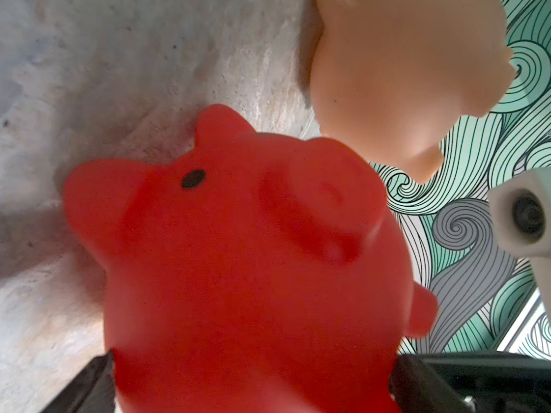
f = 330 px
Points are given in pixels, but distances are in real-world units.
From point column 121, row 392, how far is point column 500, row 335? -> 0.934 metres.
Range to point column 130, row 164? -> 0.102 metres.
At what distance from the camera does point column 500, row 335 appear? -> 0.815 metres.
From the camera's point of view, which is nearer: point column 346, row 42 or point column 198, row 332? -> Point column 198, row 332.
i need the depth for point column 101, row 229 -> 0.092 metres.
